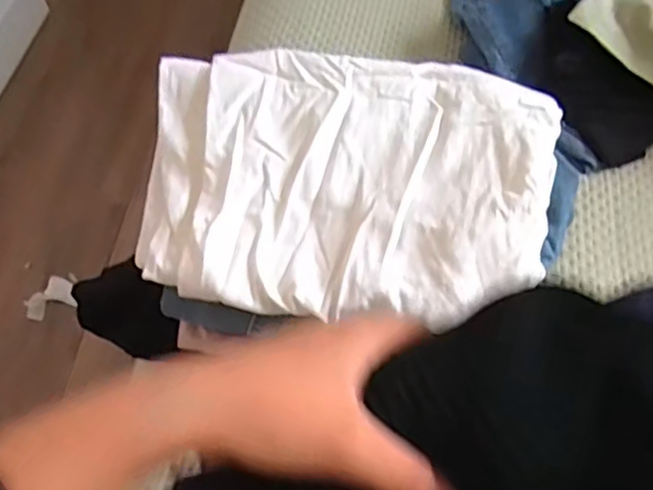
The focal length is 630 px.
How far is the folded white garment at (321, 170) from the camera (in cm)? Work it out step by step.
Edges: (150, 170), (548, 205)
Physical span: about 31.5 cm
Span in pixels = sqrt((548 - 150)^2 + (205 - 170)^2) = 400 px
Depth = focal length * physical span / span in pixels = 630 * 31.5 / 400 = 49.6 cm
